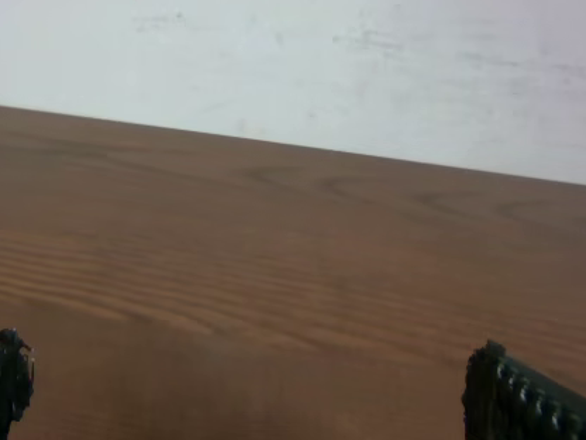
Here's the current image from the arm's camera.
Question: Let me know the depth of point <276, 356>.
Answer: It's roughly 31.0cm from the lens.

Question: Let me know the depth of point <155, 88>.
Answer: It's roughly 57.8cm from the lens.

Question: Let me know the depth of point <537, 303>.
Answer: It's roughly 40.8cm from the lens.

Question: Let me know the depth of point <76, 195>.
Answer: It's roughly 43.3cm from the lens.

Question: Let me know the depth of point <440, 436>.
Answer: It's roughly 28.2cm from the lens.

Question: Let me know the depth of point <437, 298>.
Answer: It's roughly 39.2cm from the lens.

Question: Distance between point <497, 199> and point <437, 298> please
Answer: Approximately 23.5cm.

